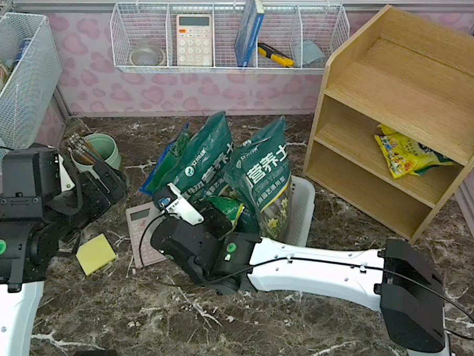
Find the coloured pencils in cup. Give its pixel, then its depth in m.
(85, 151), 0.933 m
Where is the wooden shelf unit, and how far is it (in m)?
(408, 107), 0.795 m
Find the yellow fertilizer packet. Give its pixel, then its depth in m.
(404, 156), 0.864 m
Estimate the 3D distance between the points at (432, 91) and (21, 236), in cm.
79.7
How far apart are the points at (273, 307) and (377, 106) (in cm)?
48.4
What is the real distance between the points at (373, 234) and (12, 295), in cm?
82.0
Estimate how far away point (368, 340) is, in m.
0.81
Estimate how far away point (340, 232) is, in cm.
97.2
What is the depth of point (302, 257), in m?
0.53
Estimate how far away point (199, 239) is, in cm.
59.8
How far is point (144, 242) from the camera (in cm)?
93.7
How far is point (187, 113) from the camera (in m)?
1.25
